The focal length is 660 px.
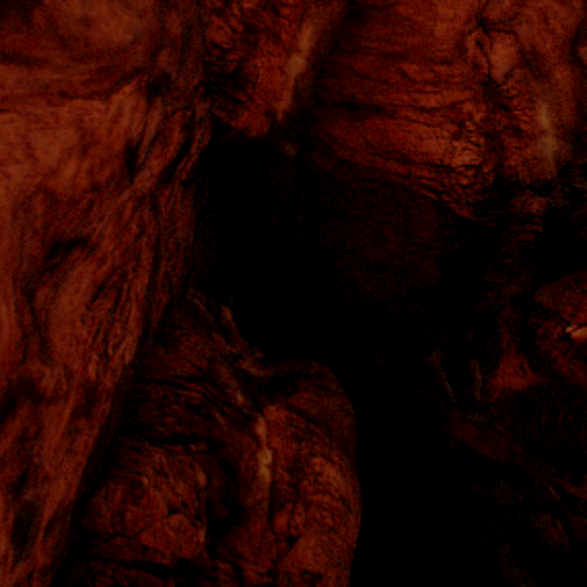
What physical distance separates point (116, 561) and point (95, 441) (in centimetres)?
204

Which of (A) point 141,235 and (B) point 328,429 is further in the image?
(B) point 328,429

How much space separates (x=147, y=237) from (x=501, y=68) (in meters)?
8.37

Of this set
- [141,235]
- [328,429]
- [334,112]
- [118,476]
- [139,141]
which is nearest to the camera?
[139,141]

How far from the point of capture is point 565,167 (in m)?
14.7

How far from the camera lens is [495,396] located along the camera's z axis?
40.0 feet

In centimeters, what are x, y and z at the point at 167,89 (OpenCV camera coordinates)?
(-216, -366, 1187)

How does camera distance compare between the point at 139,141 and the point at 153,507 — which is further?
the point at 153,507

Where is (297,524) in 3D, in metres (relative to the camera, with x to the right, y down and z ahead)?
(0.22, 4.22, 13.43)

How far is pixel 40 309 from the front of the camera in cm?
1034

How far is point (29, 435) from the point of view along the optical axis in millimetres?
10579

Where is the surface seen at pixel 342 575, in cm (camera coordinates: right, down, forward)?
(115, 553, 1432)

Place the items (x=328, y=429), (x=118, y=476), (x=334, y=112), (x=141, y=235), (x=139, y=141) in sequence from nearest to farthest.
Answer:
1. (x=139, y=141)
2. (x=141, y=235)
3. (x=118, y=476)
4. (x=328, y=429)
5. (x=334, y=112)

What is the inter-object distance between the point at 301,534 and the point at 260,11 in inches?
413

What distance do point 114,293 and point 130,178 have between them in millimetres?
2025

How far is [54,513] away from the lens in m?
11.7

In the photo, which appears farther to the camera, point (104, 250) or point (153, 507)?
point (153, 507)

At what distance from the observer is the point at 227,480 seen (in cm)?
1349

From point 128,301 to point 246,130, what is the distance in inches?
208

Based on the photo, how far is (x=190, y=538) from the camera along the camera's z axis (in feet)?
42.8

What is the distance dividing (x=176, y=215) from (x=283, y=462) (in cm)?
540

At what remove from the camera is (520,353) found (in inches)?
435

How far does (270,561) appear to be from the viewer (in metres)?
13.1
